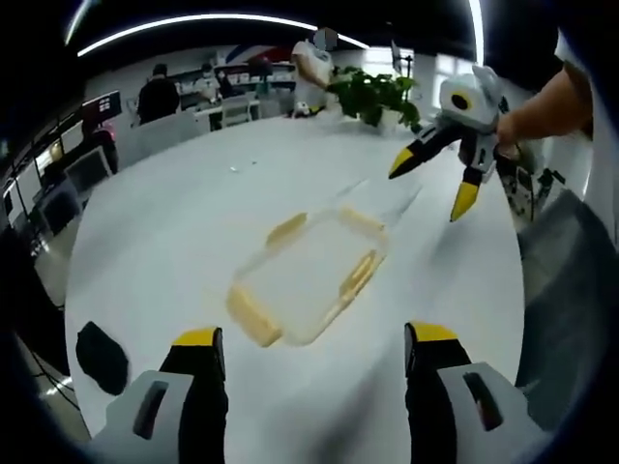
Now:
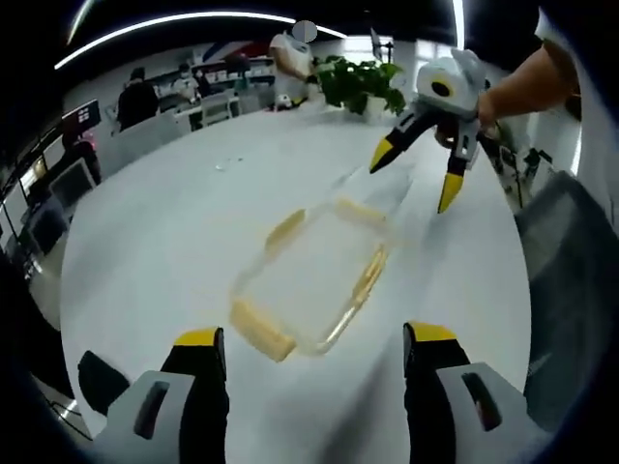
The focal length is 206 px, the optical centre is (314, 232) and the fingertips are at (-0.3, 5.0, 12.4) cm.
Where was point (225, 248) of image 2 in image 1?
[230, 243]
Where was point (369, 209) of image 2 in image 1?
[369, 218]
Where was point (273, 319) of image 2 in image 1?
[266, 310]
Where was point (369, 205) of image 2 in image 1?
[370, 214]
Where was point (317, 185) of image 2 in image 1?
[324, 192]
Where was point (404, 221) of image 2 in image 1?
[404, 231]
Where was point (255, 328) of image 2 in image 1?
[248, 317]
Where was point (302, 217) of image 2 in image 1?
[303, 220]
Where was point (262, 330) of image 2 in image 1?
[253, 319]
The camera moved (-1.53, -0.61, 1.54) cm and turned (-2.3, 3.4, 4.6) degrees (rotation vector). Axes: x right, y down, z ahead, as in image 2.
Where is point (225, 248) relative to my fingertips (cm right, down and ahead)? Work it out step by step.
Same point in image 1: (230, 243)
Lens distortion: small
With the camera's turn undone = (230, 243) rotated by (2.3, -3.4, -4.6) degrees = (216, 242)
Shift in x = 216 - 225 = -9 px, too small to triangulate
Estimated depth ≈ 22.5 cm
Right of the camera ≈ -10.4 cm
Down from the camera ≈ 1.9 cm
Offset = (right, down, depth) - fingertips = (-10.4, 1.9, 22.5) - (-0.3, 5.0, 12.4) = (-10.1, -3.1, 10.1) cm
Between the fingers? no
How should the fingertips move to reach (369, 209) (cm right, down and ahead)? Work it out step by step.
Same point in image 1: (369, 218)
Lens distortion: small
With the camera's turn undone = (369, 218) rotated by (2.3, -3.4, -4.6) degrees = (355, 206)
Shift in x = 355 - 369 = -14 px
Pixels from centre = 355 - 314 = 41 px
Depth = (focal length × move right - pixels from centre × move ahead) / shift = (206 × (-1.53) - 41 × 1.54) / (-14) = (-315.18 - 63.14) / (-14) = -378.32 / (-14) = 27.0 cm
Right of the camera ≈ 7.5 cm
Down from the camera ≈ -3.2 cm
Offset = (right, down, depth) - fingertips = (7.5, -3.2, 27.0) - (-0.3, 5.0, 12.4) = (7.8, -8.2, 14.6) cm
Between the fingers? no
